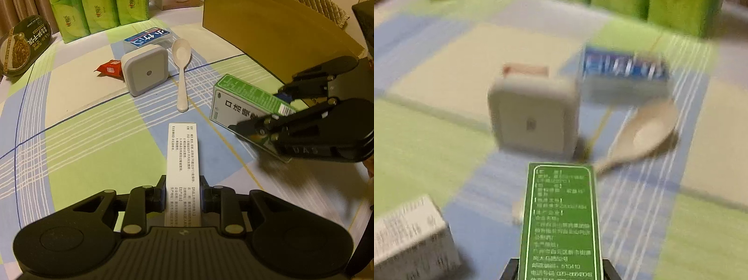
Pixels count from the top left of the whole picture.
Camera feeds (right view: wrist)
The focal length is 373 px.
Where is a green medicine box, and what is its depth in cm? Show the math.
Position in the image: (562, 233)
Endpoints: (519, 266), (602, 266)
Size in the image = 602 - 519 = 83 px
True size ~ 2.6 cm
Depth = focal length * true size / size in the image = 373 * 2.6 / 83 = 11.7 cm
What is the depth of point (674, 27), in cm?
42.6
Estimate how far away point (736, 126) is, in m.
0.309
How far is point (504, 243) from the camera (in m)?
0.227
